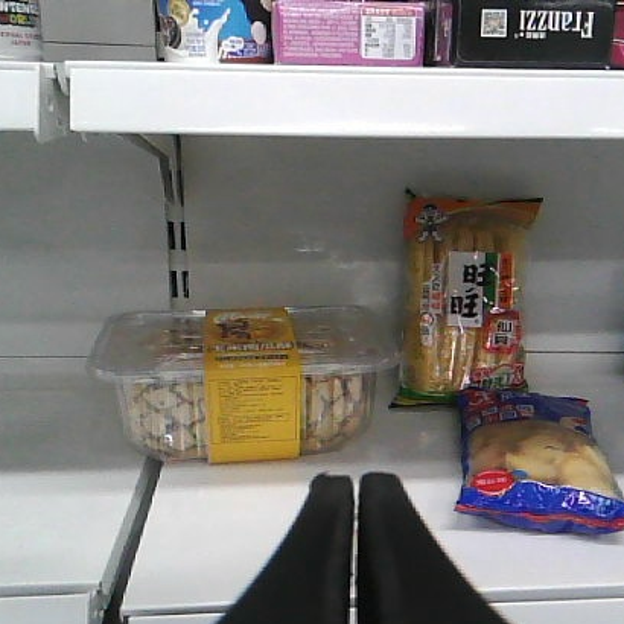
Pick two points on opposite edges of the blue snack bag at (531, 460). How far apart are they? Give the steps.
Real span ≈ 10.4 cm
Opposite edges: (464, 458), (607, 464)
Apparent span = sqrt((607 - 464)^2 + (464 - 458)^2) = 143 px
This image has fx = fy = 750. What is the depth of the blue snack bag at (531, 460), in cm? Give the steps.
Distance from the camera = focal length * real span / apparent span = 750 * 10.4 / 143 = 54.5 cm
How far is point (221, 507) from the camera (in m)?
0.55
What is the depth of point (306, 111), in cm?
34.7
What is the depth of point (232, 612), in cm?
7.8
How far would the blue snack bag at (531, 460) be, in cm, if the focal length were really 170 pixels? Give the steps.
Distance from the camera = focal length * real span / apparent span = 170 * 10.4 / 143 = 12.4 cm
